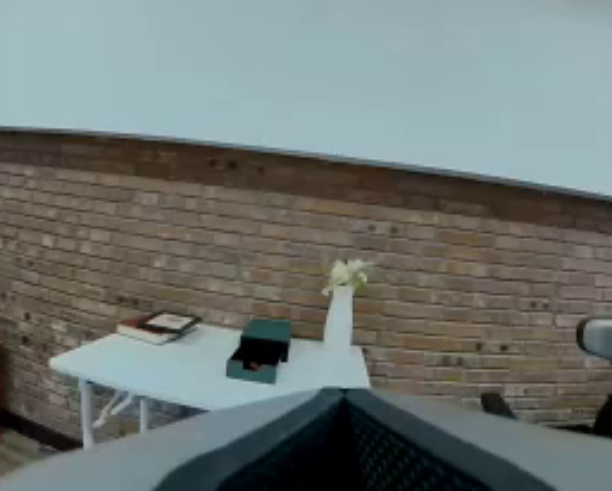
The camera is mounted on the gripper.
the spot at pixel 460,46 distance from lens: 1.16 m.
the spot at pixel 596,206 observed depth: 1.27 m.
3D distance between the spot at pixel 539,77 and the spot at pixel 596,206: 0.62 m.
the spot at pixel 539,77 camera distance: 1.13 m.
